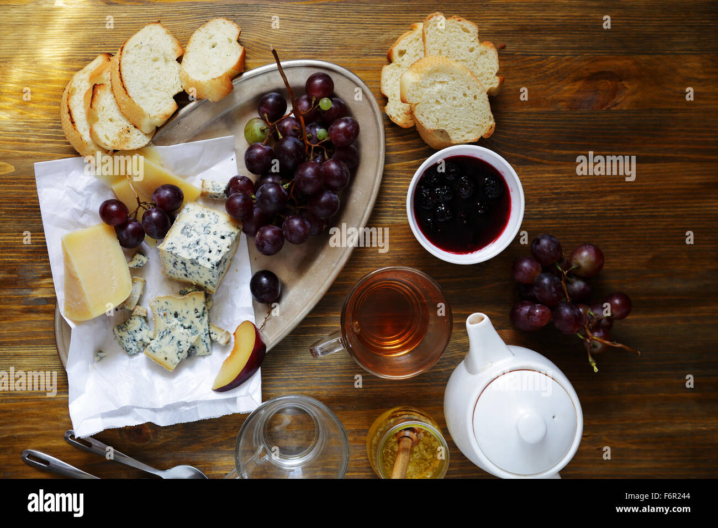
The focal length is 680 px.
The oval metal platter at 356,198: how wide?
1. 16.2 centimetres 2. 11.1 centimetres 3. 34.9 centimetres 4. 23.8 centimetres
4. 23.8 centimetres

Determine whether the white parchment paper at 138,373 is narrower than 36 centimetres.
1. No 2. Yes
2. Yes

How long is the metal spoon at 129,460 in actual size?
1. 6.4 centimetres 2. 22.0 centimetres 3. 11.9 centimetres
3. 11.9 centimetres

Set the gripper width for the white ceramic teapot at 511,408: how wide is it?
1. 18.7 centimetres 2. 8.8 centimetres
2. 8.8 centimetres

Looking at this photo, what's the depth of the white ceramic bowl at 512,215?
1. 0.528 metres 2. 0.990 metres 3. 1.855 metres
1. 0.528 metres

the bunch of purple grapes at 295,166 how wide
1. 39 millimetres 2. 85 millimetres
2. 85 millimetres

